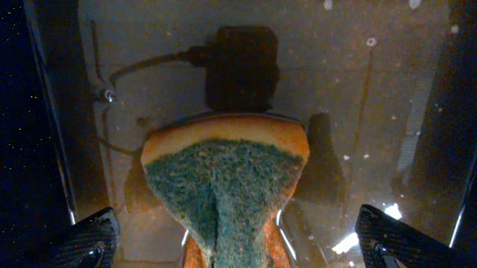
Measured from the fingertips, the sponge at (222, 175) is 2.7 centimetres away.
